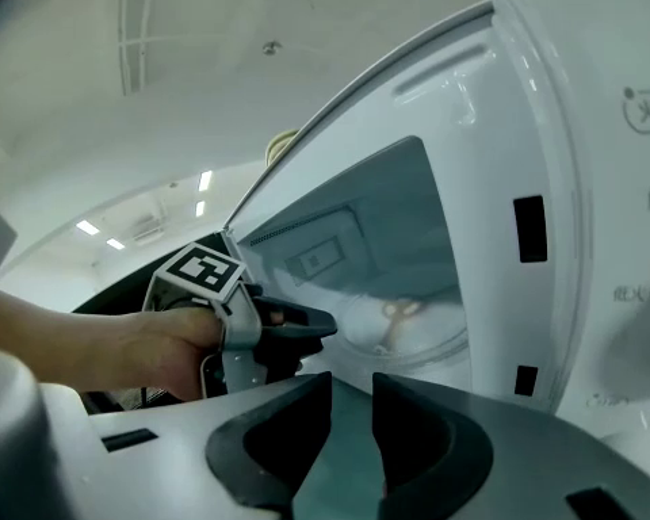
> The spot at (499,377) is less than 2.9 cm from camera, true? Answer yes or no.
no
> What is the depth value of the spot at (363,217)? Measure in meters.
0.427 m
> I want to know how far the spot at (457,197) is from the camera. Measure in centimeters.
6.5 cm
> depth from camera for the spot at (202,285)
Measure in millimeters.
167 mm
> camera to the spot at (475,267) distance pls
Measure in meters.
0.068 m
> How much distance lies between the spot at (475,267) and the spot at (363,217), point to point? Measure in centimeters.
37.2 cm
